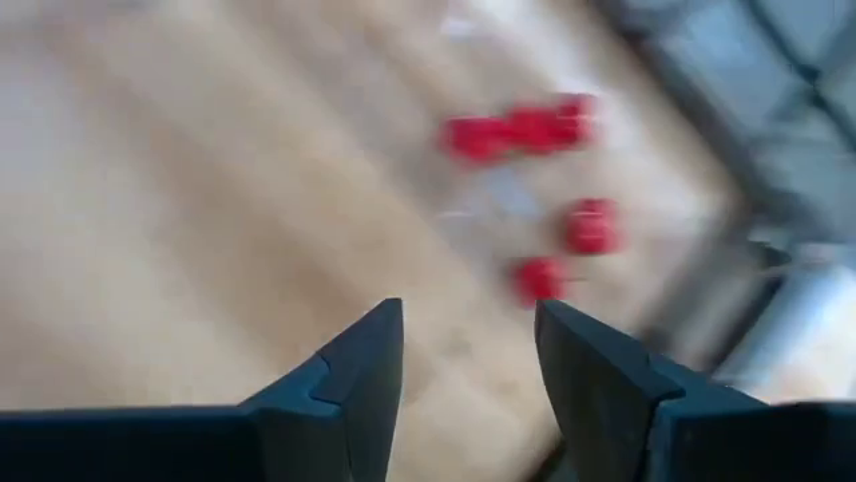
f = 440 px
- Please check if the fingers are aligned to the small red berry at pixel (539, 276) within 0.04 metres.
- no
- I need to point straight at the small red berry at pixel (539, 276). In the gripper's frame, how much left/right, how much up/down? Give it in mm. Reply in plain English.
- The in-plane displacement from the gripper axis to the small red berry at pixel (539, 276) amounts to 57 millimetres to the right and 64 millimetres down.
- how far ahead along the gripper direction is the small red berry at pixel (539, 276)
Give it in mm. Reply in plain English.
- Measured along the approach axis, the fingertips are short of the small red berry at pixel (539, 276) by 162 millimetres.
